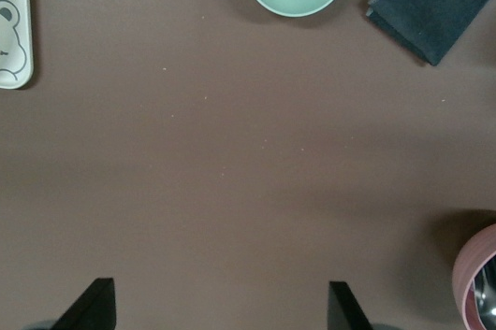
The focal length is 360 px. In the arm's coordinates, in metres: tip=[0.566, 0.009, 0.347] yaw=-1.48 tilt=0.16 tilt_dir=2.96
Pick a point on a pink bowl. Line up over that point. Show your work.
Pink bowl: pixel (492, 239)
Going straight down, the gripper lands at: (248, 132)
Gap right in the image: about 0.316 m
Gap up in the image: about -0.129 m
Image right, in the arm's axes = (cos(yaw), sin(yaw)) = (cos(-1.48), sin(-1.48)) = (0.091, -0.996)
Image up, in the arm's axes = (-sin(yaw), cos(yaw)) = (0.996, 0.091)
Move = gap right * image right + gap up * image up = 0.316 * (0.091, -0.996) + (-0.129) * (0.996, 0.091) = (-0.100, -0.326) m
New position = tip + move = (0.566, 0.009) + (-0.100, -0.326) = (0.466, -0.317) m
Length of the move = sqrt((-0.100)^2 + (-0.326)^2) = 0.341 m
Already lined up (within 0.02 m)? 0.341 >= 0.02, so no
